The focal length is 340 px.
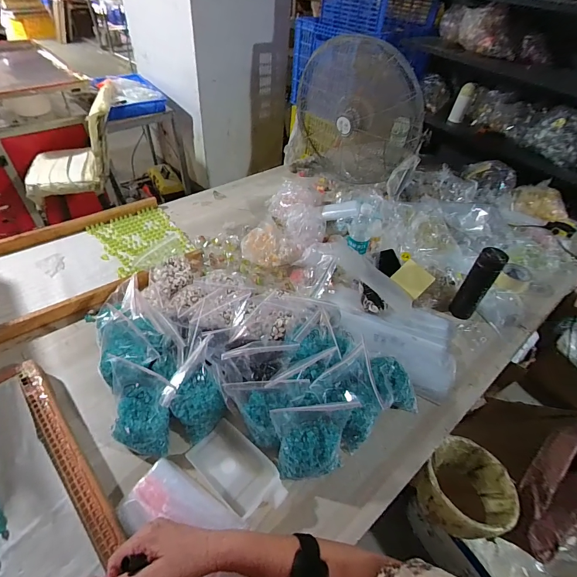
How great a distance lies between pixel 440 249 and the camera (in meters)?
1.086

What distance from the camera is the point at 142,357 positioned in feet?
2.346

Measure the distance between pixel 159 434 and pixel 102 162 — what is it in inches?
49.21

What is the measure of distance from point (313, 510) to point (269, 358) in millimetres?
296

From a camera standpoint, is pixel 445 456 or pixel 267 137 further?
pixel 267 137

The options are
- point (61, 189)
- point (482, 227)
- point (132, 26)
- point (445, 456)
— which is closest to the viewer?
point (445, 456)

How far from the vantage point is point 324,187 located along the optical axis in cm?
138.4

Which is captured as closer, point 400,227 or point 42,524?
point 42,524

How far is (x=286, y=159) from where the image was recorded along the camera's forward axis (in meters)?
1.424

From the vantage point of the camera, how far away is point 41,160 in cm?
144.4

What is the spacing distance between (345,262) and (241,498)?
0.659 m

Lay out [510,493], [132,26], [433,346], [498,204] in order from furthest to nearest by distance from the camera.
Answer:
[132,26], [498,204], [433,346], [510,493]

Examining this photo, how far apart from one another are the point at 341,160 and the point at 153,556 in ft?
4.391

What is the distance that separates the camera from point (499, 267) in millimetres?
801

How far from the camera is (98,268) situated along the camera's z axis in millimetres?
1009

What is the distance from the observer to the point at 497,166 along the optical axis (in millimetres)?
1255

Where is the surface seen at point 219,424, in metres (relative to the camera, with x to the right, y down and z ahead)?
(-0.144, 0.284, 0.705)

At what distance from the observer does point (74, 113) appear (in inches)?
64.34

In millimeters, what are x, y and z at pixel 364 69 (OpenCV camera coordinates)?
(245, -706, 1068)

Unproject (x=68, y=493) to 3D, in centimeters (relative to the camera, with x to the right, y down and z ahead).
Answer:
(-37.1, 34.5, 56.6)

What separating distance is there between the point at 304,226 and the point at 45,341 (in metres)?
0.764

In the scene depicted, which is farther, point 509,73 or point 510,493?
point 509,73

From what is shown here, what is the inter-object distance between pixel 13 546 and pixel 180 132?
1.945 m
